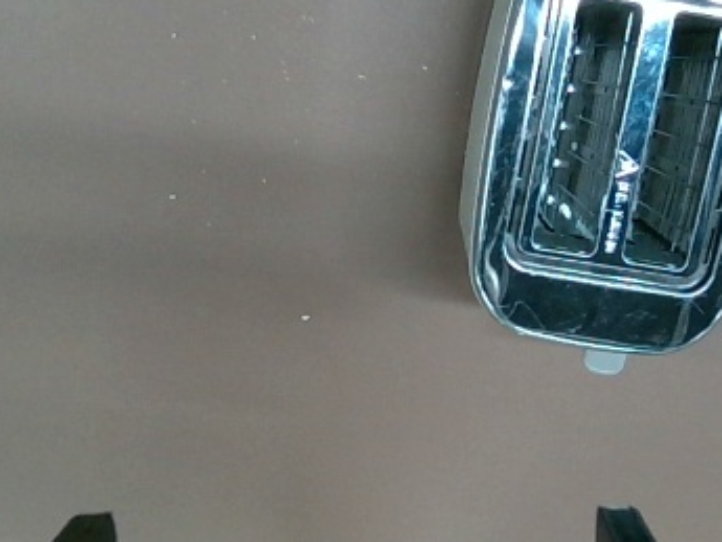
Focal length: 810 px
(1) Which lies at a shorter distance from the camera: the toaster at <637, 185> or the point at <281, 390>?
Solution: the toaster at <637, 185>
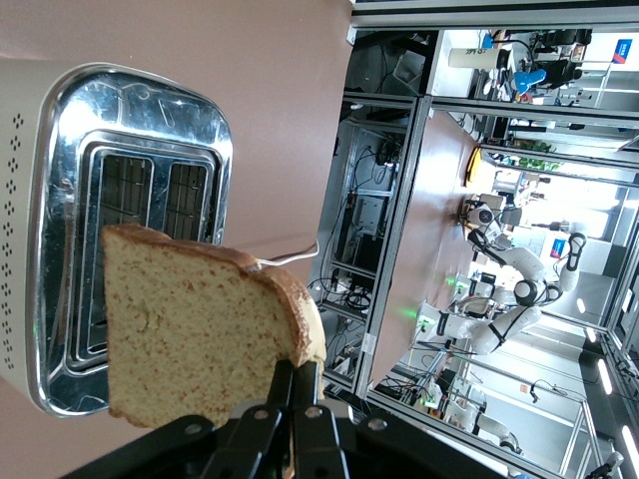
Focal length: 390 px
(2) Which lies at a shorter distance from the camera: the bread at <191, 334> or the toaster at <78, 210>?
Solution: the bread
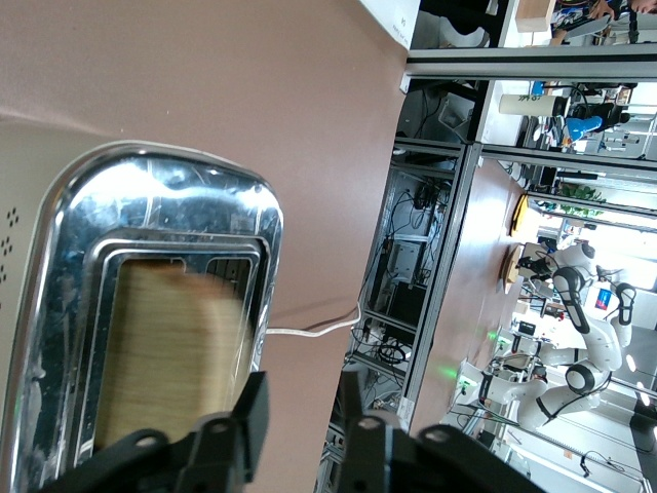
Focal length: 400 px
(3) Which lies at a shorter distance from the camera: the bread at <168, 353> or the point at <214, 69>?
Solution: the bread at <168, 353>
